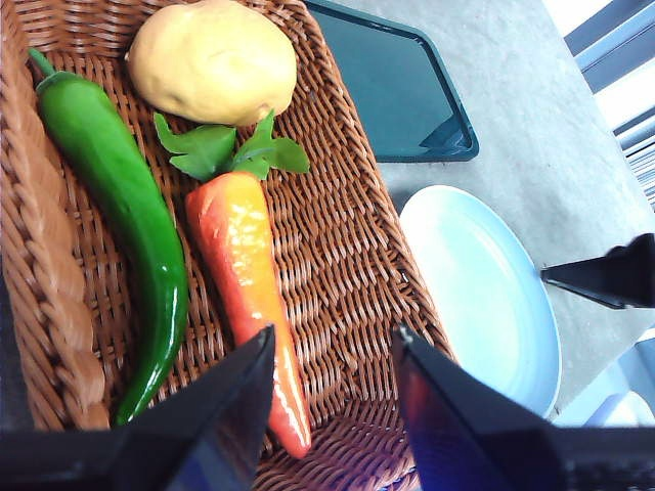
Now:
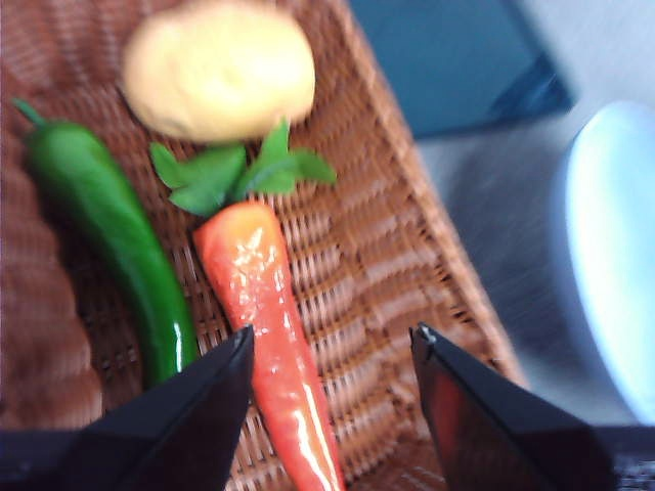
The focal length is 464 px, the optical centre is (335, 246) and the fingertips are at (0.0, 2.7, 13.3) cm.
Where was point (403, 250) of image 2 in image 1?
[359, 236]
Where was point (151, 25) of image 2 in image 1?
[167, 7]
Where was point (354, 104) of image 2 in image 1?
[325, 110]
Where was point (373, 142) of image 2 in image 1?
[339, 143]
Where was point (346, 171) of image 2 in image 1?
[312, 166]
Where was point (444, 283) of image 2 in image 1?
[393, 264]
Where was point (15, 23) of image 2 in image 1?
out of view
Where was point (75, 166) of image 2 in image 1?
[91, 114]
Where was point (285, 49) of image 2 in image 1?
[277, 48]
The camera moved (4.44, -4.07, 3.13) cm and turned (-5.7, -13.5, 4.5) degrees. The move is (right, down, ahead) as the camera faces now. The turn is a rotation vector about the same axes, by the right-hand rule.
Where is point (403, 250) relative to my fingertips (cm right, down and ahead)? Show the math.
Match in image 1: (359, 236)
Lens distortion: small
With the camera's turn undone = (359, 236) rotated by (5.7, 13.5, -4.5) degrees = (470, 182)
Disparity in y = 182 − 250 = -68 px
Pixels from centre = 182 − 246 = -64 px
Depth = (focal length × move down − pixels from centre × move ahead) ÷ disparity = (464 × (-4.07) − (-64) × 3.13) ÷ (-68) = (-1888.48 − (-200.32)) ÷ (-68) = -1688.16 ÷ (-68) = 24.8 cm
Right of the camera = (x − centre x) × depth ÷ focal length = (403 − 335) × 24.8 ÷ 464 = 3.6 cm
Down from the camera = (y − centre y) × depth ÷ focal length = (250 − 246) × 24.8 ÷ 464 = 0.2 cm
Offset = (right, down, depth) − fingertips = (3.6, 0.2, 24.8) − (0.0, 2.7, 13.3) = (3.6, -2.5, 11.5) cm
Between the fingers? no
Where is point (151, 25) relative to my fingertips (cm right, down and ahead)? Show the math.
Match in image 1: (167, 7)
Lens distortion: small
With the camera's turn undone = (167, 7) rotated by (5.7, 13.5, -4.5) degrees = (258, -28)
Disparity in x = 258 − 151 = 107 px
Pixels from centre = 258 − 335 = -77 px
Depth = (focal length × move right − pixels from centre × move ahead) ÷ disparity = (464 × 4.44 − (-77) × 3.13) ÷ 107 = (2060.16 − (-241.01)) ÷ 107 = 2301.17 ÷ 107 = 21.5 cm
Right of the camera = (x − centre x) × depth ÷ focal length = (151 − 335) × 21.5 ÷ 464 = -8.5 cm
Down from the camera = (y − centre y) × depth ÷ focal length = (25 − 246) × 21.5 ÷ 464 = -10.2 cm
Offset = (right, down, depth) − fingertips = (-8.5, -10.2, 21.5) − (0.0, 2.7, 13.3) = (-8.5, -12.9, 8.2) cm
Between the fingers? no
